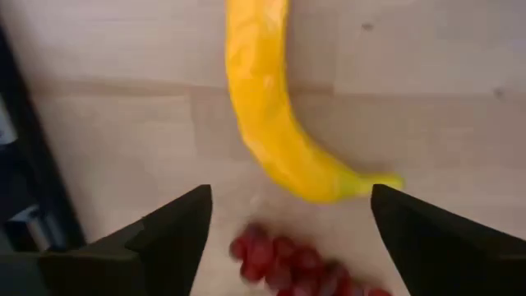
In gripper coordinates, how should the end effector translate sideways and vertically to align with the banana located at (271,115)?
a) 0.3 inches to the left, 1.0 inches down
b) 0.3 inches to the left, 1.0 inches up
b
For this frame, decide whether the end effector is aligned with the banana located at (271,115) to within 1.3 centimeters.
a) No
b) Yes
a
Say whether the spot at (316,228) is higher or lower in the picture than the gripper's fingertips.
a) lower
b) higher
a
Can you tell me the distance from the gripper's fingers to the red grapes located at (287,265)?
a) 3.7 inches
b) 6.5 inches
a
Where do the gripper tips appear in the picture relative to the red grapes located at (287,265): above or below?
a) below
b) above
b
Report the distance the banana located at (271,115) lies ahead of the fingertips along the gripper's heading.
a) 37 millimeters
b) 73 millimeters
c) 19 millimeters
a
